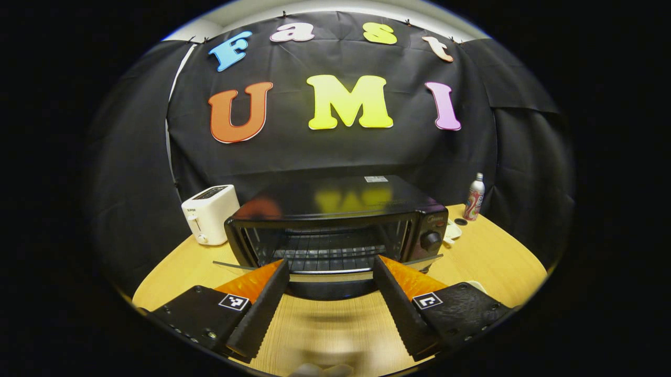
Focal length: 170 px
The distance between the lens and the point at x=252, y=302 is 6.9 centimetres.
Along the optical axis, the point at x=274, y=126 lies beyond the white toaster at x=209, y=212 by 19.5 centimetres.
Relative to the camera, the point at x=260, y=124 sits at a depth of 53.7 centimetres.
The z-distance from the camera to the point at x=312, y=133 is 56.5 centimetres.
The black electric oven at x=335, y=220 and the white toaster at x=209, y=212 are 36.5 centimetres apart.
Between the black electric oven at x=335, y=220 and the point at x=228, y=159, the greater distance from the camera belongs to the point at x=228, y=159.
The camera's distance to the point at x=417, y=118 is greater than its distance to the point at x=448, y=283 by 33.9 centimetres.
